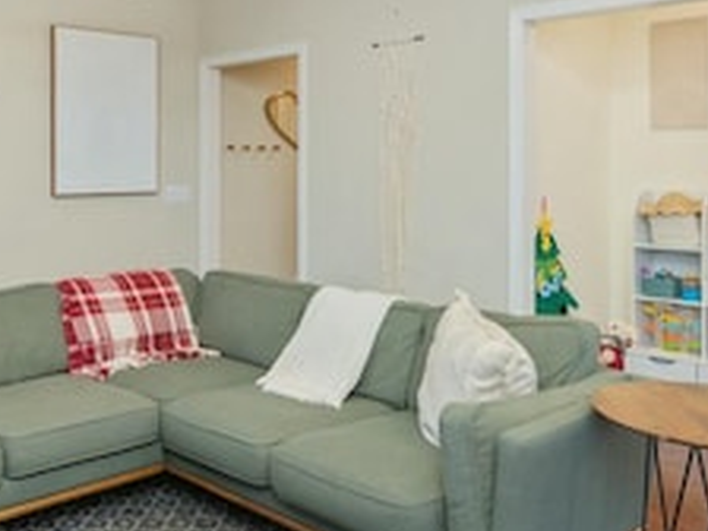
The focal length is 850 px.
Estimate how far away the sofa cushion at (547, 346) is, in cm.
291.8
